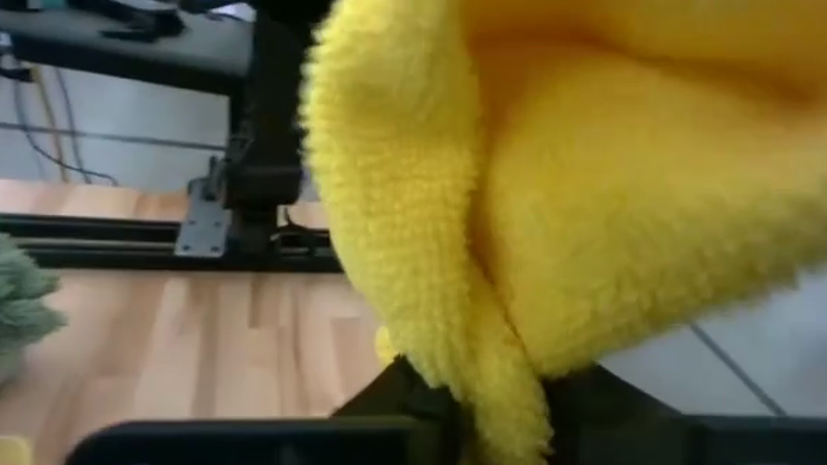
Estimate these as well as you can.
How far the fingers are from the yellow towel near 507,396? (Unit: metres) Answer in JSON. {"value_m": 0.040}
